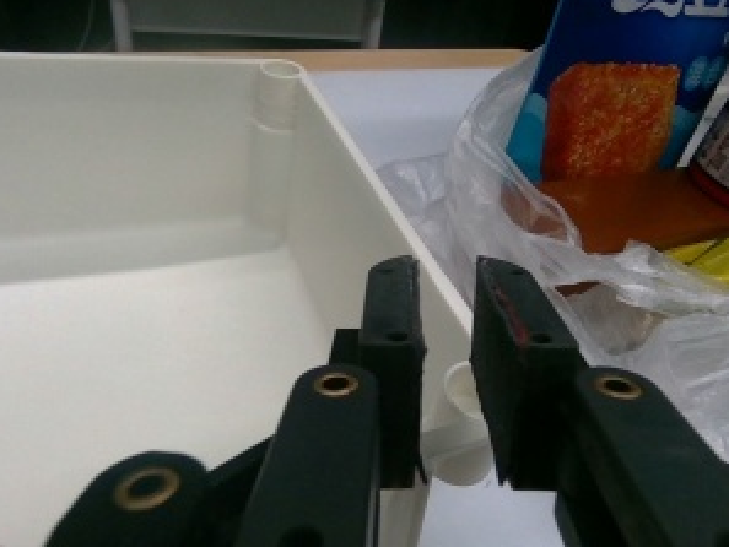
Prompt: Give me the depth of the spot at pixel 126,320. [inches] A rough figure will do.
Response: 8

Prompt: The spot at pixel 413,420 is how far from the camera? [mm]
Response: 75

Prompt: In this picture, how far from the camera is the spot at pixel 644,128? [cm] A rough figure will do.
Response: 26

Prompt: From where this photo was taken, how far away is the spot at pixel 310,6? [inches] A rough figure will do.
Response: 65

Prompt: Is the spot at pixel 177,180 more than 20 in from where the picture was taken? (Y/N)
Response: N

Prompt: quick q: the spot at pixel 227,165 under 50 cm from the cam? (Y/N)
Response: Y

